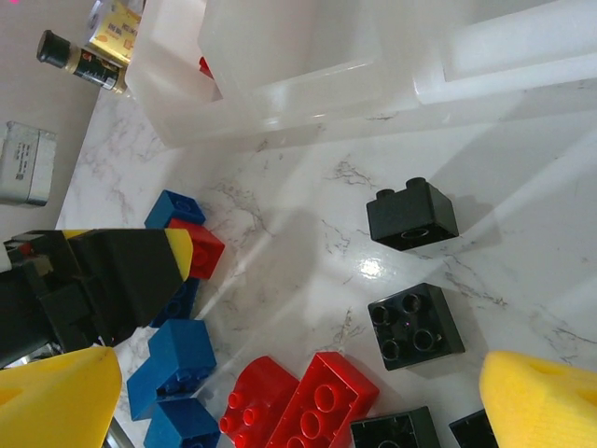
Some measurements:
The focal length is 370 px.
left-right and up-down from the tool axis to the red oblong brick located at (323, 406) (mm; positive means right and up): [11, -84]
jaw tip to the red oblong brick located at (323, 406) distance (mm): 103
